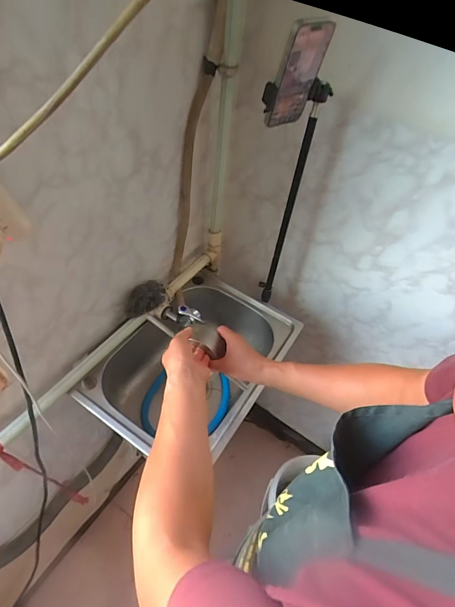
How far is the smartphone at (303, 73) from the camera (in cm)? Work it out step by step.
Opposite edges: (316, 19), (272, 127)
Actual size parallel to the image plane ≈ 17.8 cm
Size in pixels = √((316 − 272)² + (127 − 19)²) = 117 px
Focal length ≈ 350 px
Depth = focal length × actual size / size in pixels = 350 × 17.8 / 117 = 53.2 cm
